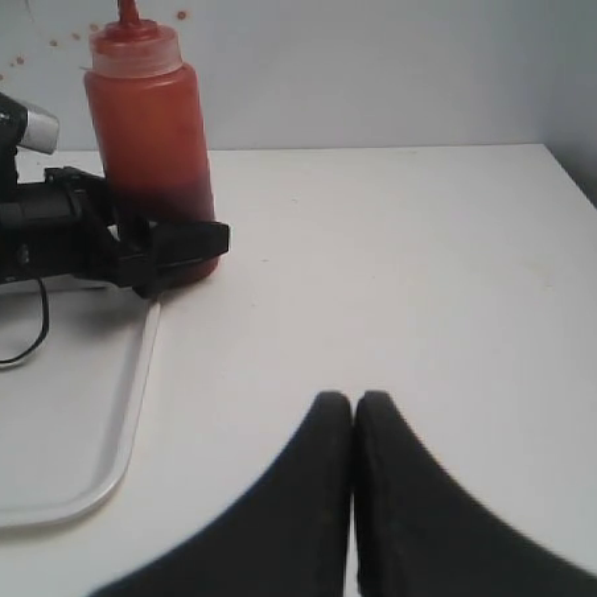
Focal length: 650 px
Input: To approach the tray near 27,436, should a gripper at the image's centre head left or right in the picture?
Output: left
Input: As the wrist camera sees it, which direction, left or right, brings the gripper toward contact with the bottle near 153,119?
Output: left
